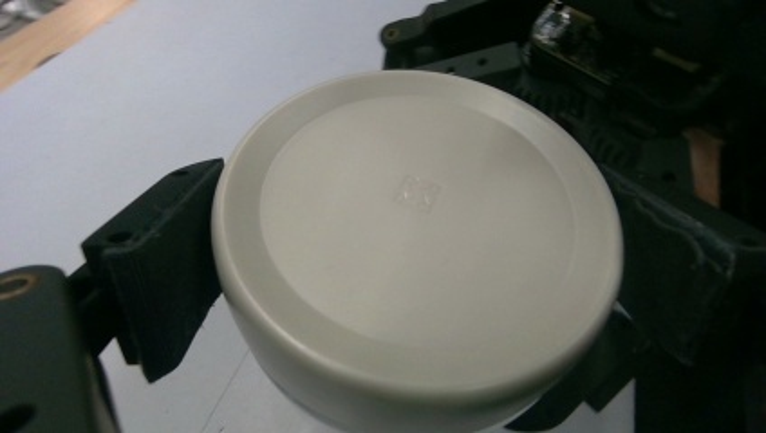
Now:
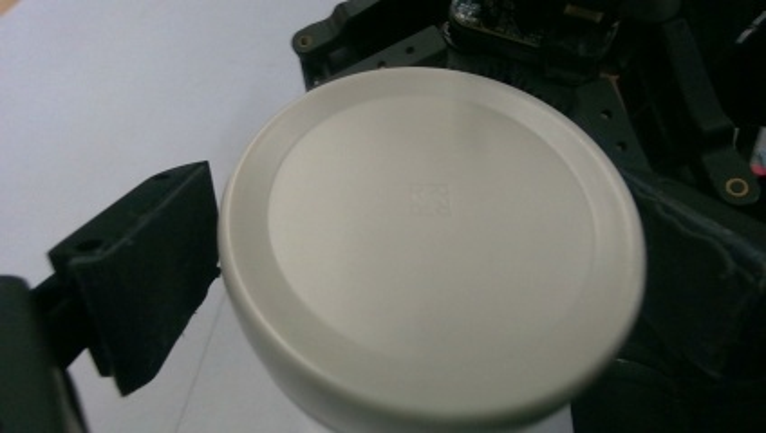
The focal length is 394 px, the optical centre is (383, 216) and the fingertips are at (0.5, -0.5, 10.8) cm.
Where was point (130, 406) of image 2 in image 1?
[157, 393]
